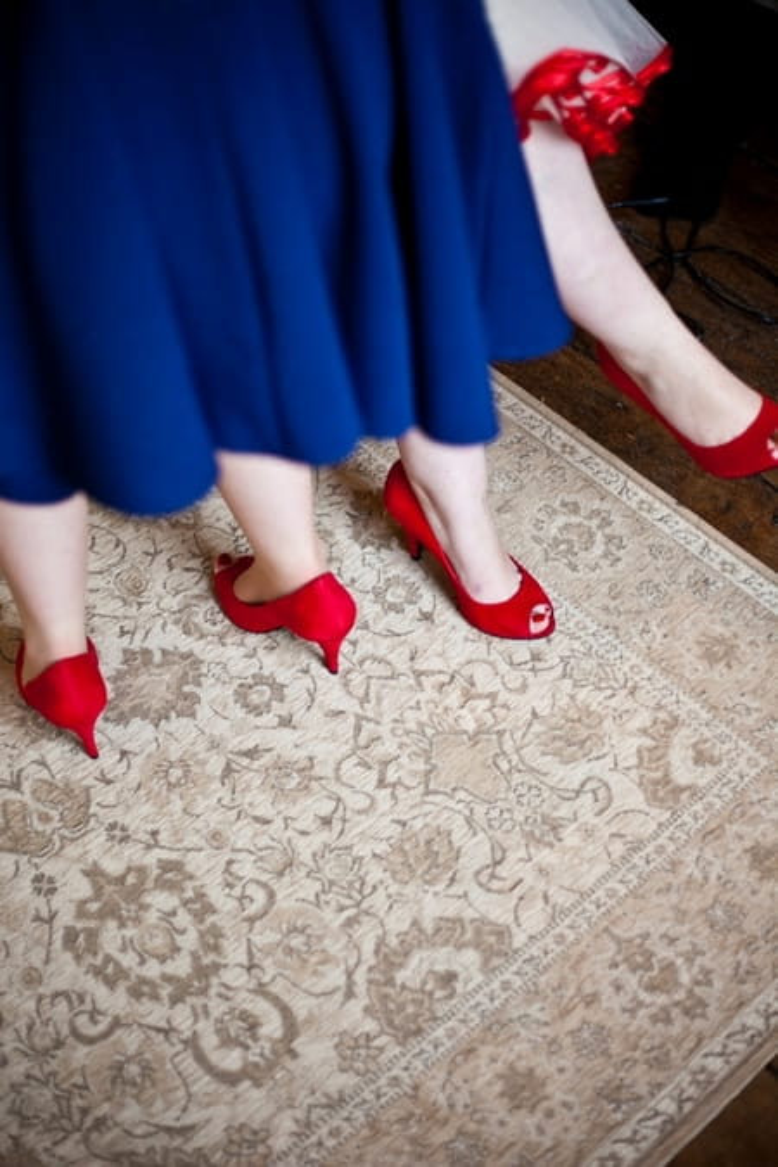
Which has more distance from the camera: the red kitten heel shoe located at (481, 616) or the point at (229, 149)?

the red kitten heel shoe located at (481, 616)

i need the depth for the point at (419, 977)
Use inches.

55.6 inches

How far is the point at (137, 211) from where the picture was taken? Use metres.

1.133 metres

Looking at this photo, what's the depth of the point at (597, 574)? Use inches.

66.9 inches

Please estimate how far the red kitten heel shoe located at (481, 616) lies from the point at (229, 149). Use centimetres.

62.0 centimetres

